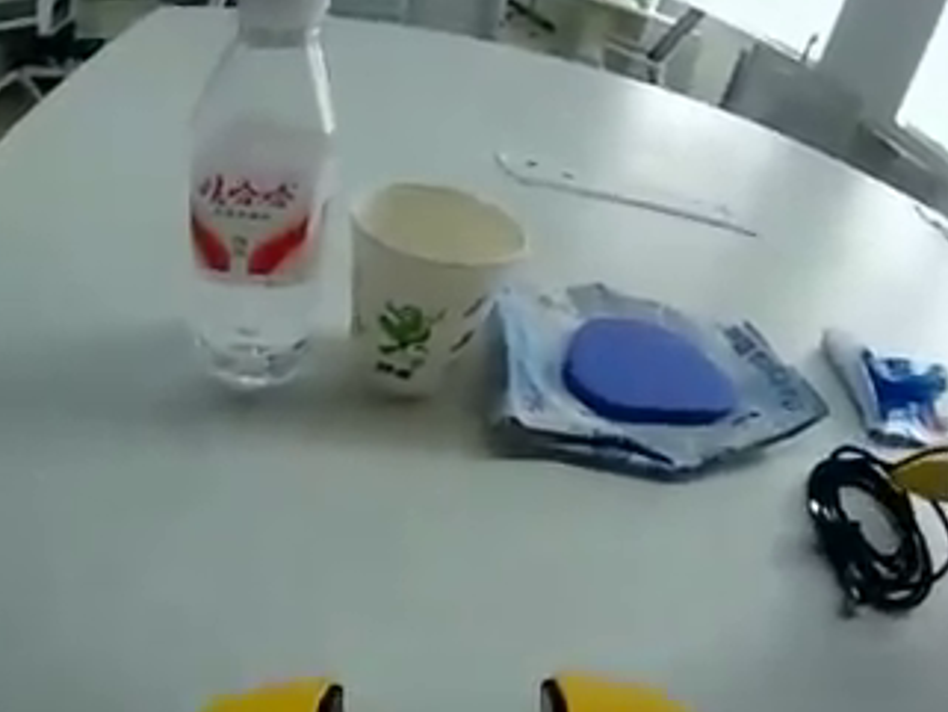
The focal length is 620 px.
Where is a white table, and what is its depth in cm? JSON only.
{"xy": [13, 565], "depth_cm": 18.4}
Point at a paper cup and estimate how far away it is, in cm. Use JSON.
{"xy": [432, 288], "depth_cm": 24.4}
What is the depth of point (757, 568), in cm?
26.4
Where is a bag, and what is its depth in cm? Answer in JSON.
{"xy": [639, 376], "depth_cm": 32.4}
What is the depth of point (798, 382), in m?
0.337
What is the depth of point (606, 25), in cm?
313.5
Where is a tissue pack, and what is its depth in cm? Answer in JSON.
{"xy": [893, 385], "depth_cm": 38.9}
